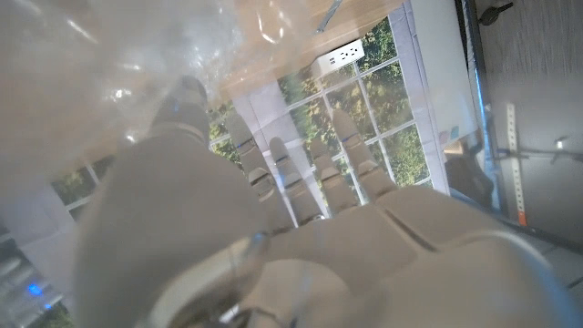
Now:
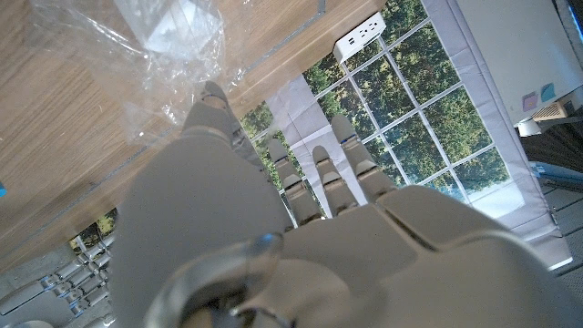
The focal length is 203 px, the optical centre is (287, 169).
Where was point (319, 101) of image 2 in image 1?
[291, 113]
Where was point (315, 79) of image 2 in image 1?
[290, 89]
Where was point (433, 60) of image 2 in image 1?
[396, 96]
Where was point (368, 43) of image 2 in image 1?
[345, 65]
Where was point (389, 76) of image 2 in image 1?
[358, 101]
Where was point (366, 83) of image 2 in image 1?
[338, 104]
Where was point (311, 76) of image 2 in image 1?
[286, 85]
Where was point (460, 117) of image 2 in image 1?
[410, 150]
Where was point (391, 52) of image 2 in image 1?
[363, 79]
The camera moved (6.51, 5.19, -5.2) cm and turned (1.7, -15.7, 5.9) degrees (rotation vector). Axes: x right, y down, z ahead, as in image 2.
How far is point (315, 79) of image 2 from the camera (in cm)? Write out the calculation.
Match in image 1: (290, 89)
Lens distortion: small, but non-square pixels can throw off triangulation
Depth by eye ≈ 67.6 cm
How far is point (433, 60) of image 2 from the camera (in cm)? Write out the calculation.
Match in image 1: (396, 96)
Lens distortion: small, but non-square pixels can throw off triangulation
Depth by eye ≈ 61.3 cm
